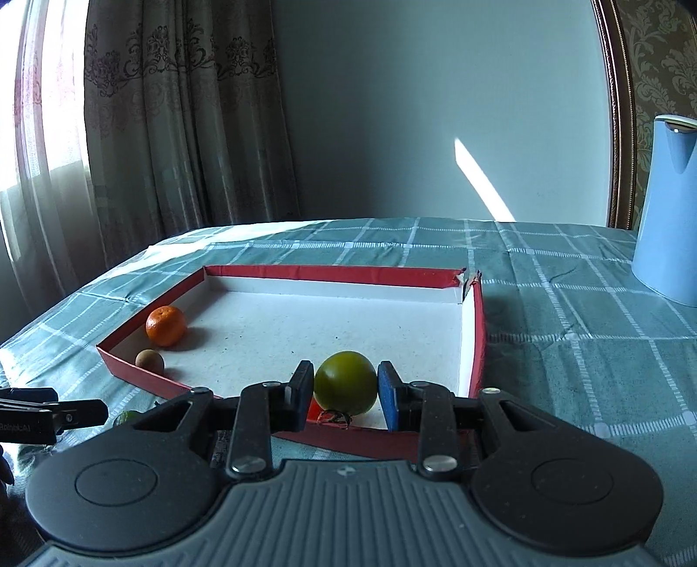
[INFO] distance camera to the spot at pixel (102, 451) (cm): 5
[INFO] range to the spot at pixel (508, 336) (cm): 26
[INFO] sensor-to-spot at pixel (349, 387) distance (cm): 13
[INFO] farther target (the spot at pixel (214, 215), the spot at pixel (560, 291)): spot at pixel (214, 215)
